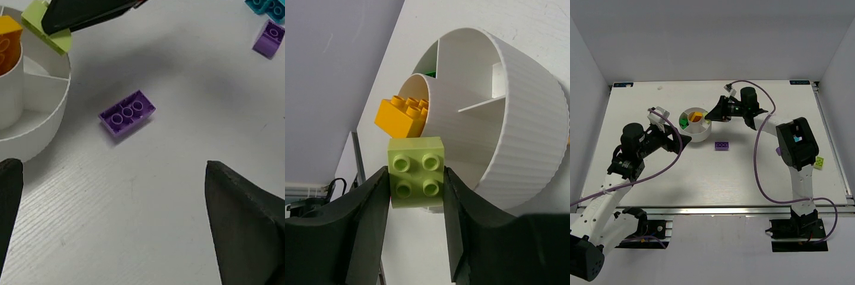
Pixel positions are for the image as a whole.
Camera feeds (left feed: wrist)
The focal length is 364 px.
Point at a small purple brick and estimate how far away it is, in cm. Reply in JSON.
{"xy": [269, 39], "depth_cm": 53.4}
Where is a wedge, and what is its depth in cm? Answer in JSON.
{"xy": [58, 40], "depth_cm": 30.9}
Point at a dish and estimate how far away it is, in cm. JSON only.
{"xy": [1, 106], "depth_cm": 33.1}
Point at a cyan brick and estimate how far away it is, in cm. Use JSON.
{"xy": [269, 1], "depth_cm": 56.6}
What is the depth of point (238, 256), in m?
0.104
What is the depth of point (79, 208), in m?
0.378
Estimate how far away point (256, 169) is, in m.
0.451
